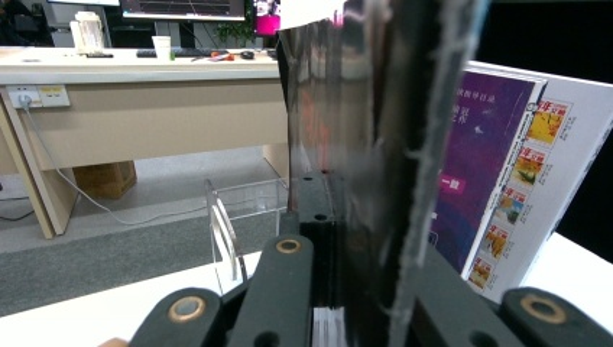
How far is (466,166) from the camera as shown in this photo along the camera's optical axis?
0.209m

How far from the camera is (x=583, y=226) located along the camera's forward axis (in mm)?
960

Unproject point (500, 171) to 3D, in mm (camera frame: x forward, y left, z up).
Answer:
(190, -119, 2)

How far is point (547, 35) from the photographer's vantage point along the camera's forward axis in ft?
3.356

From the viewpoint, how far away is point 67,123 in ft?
4.034

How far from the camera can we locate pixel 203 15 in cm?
163.7

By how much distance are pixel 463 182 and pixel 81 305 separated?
0.412 metres

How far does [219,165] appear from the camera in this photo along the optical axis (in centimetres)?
215.5

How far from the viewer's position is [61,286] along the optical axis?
45.77 inches

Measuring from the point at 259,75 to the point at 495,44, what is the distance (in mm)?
957

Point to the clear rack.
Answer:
(230, 223)

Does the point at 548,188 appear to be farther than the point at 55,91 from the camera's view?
No

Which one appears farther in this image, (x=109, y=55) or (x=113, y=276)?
(x=109, y=55)

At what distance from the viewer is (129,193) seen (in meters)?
1.763

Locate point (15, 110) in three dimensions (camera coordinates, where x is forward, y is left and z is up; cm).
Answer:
(113.6, 106.0, 23.1)

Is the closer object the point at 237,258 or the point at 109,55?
the point at 237,258

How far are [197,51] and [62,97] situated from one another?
61.4 centimetres

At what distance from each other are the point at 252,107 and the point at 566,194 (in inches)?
54.94
